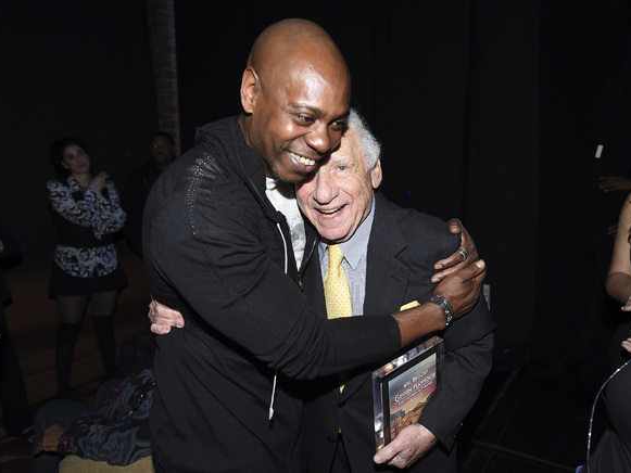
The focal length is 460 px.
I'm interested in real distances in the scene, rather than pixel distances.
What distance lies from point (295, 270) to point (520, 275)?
298 centimetres

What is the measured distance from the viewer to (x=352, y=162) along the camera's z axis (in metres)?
1.45

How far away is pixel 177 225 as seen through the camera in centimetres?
100

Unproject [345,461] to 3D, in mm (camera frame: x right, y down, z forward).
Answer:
(102, 751, 1536)

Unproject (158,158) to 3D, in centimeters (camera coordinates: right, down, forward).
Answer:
(-153, -76, 450)

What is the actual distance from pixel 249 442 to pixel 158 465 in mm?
328

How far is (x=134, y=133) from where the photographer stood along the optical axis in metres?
5.17

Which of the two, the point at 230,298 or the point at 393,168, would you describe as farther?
the point at 393,168

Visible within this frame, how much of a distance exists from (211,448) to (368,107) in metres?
3.42

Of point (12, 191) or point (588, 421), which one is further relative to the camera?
point (12, 191)

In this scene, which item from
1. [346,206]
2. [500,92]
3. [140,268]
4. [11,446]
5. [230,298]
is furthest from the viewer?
[140,268]

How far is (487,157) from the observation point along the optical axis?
371 cm

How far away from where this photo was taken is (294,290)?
43.7 inches

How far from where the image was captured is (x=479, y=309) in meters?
1.47

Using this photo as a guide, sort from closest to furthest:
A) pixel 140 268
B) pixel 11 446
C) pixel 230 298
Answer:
1. pixel 230 298
2. pixel 11 446
3. pixel 140 268

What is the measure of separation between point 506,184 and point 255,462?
3130 mm

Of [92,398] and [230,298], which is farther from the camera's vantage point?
[92,398]

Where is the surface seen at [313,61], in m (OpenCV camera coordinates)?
(0.00, -0.39, 1.02)

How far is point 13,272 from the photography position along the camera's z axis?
4.18 meters

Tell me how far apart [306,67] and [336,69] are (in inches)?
2.9

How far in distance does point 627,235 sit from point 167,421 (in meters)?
2.05

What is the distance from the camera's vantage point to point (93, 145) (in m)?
4.75

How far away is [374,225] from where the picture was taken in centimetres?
152
